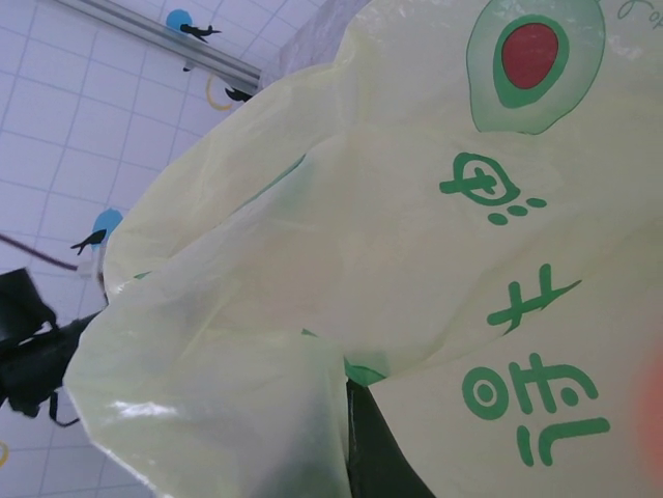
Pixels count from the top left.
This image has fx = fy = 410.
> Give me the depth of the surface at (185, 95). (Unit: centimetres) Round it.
approx. 78 cm
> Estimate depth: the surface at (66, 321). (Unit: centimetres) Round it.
approx. 68 cm
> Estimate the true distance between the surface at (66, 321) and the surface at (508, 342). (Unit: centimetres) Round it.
approx. 73 cm
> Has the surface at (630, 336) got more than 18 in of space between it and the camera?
nope
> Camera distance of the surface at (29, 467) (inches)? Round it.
approx. 26 in
